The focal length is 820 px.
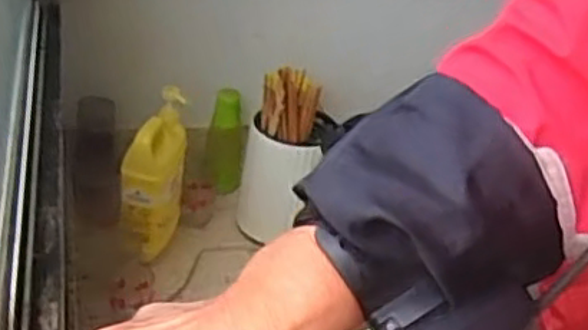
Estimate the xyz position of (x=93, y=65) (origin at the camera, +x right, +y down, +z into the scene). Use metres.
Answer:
(-0.367, -0.184, 1.488)

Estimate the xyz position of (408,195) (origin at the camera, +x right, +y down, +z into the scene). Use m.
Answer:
(0.040, 0.011, 0.296)

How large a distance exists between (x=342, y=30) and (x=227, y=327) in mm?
1473

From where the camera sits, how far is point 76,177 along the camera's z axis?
141.3 cm

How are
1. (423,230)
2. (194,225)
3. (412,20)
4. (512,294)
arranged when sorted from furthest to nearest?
(412,20)
(194,225)
(512,294)
(423,230)

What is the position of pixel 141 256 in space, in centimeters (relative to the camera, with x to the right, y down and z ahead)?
(-24.5, 14.6, 130.1)

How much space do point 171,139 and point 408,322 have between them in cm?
101.0

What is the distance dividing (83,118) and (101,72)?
11.6 cm

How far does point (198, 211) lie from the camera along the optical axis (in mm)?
1479

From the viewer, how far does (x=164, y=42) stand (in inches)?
60.24

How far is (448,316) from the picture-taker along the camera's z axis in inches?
12.43

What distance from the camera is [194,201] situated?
1.474 m

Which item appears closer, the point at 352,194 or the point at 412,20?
the point at 352,194

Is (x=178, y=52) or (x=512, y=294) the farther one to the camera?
(x=178, y=52)

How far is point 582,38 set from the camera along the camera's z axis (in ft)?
0.990

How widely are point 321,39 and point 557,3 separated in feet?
4.663

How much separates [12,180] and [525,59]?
0.447 meters

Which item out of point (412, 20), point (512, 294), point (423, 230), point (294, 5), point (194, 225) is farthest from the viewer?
point (412, 20)

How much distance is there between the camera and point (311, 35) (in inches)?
67.01

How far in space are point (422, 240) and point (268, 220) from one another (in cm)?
120.9

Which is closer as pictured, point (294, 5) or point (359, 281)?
point (359, 281)

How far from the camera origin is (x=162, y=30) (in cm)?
151.4

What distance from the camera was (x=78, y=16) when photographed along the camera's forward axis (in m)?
1.436
